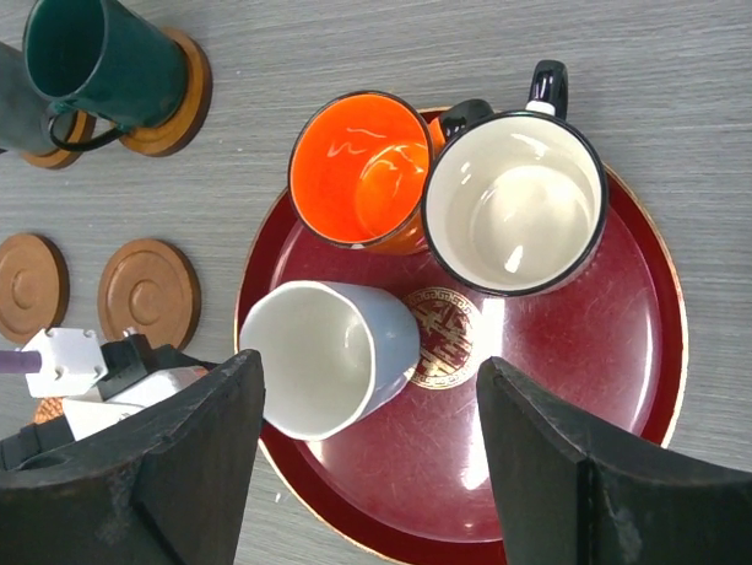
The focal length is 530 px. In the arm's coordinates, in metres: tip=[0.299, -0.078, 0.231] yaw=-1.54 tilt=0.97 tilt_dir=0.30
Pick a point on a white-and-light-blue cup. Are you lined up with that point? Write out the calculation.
White-and-light-blue cup: pixel (330, 332)
Spot straight below the gripper: (490, 343)
Offset right in the picture: about -0.084 m
Offset up in the picture: about 0.009 m
Picture right, in the arm's axes = (cos(yaw), sin(yaw)) = (cos(-1.54), sin(-1.54)) = (0.031, -1.000)
Picture up, in the arm's axes = (-sin(yaw), cos(yaw)) = (1.000, 0.031)
Move = offset right * picture right + offset up * picture up = -0.084 * (0.031, -1.000) + 0.009 * (1.000, 0.031) = (0.006, 0.084) m
Goal = tip + move = (0.299, -0.078) + (0.006, 0.084) = (0.305, 0.006) m
Distance to move = sqrt(0.006^2 + 0.084^2) = 0.084 m
Lined up (within 0.02 m)? 0.084 >= 0.02, so no
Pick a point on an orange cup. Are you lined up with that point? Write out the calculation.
Orange cup: pixel (366, 148)
Spot straight below the gripper: (490, 343)
Offset right in the picture: about -0.078 m
Offset up in the picture: about 0.131 m
Picture right, in the arm's axes = (cos(yaw), sin(yaw)) = (cos(-1.54), sin(-1.54)) = (0.031, -1.000)
Picture up, in the arm's axes = (-sin(yaw), cos(yaw)) = (1.000, 0.031)
Move = offset right * picture right + offset up * picture up = -0.078 * (0.031, -1.000) + 0.131 * (1.000, 0.031) = (0.129, 0.082) m
Goal = tip + move = (0.299, -0.078) + (0.129, 0.082) = (0.428, 0.004) m
Distance to move = sqrt(0.129^2 + 0.082^2) = 0.153 m
Lined up (within 0.02 m)? 0.153 >= 0.02, so no
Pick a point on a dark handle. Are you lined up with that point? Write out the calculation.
Dark handle: pixel (550, 70)
Spot straight below the gripper: (490, 343)
Offset right in the picture: about 0.044 m
Offset up in the picture: about 0.136 m
Picture right, in the arm's axes = (cos(yaw), sin(yaw)) = (cos(-1.54), sin(-1.54)) = (0.031, -1.000)
Picture up, in the arm's axes = (-sin(yaw), cos(yaw)) = (1.000, 0.031)
Move = offset right * picture right + offset up * picture up = 0.044 * (0.031, -1.000) + 0.136 * (1.000, 0.031) = (0.137, -0.040) m
Goal = tip + move = (0.299, -0.078) + (0.137, -0.040) = (0.436, -0.118) m
Distance to move = sqrt(0.137^2 + (-0.040)^2) = 0.143 m
Lined up (within 0.02 m)? 0.143 >= 0.02, so no
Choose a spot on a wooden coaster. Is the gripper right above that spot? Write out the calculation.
Wooden coaster: pixel (150, 301)
Spot straight below the gripper: (490, 343)
Offset right in the picture: about -0.294 m
Offset up in the picture: about 0.033 m
Picture right, in the arm's axes = (cos(yaw), sin(yaw)) = (cos(-1.54), sin(-1.54)) = (0.031, -1.000)
Picture up, in the arm's axes = (-sin(yaw), cos(yaw)) = (1.000, 0.031)
Move = offset right * picture right + offset up * picture up = -0.294 * (0.031, -1.000) + 0.033 * (1.000, 0.031) = (0.024, 0.295) m
Goal = tip + move = (0.299, -0.078) + (0.024, 0.295) = (0.323, 0.217) m
Distance to move = sqrt(0.024^2 + 0.295^2) = 0.296 m
Lined up (within 0.02 m)? 0.296 >= 0.02, so no
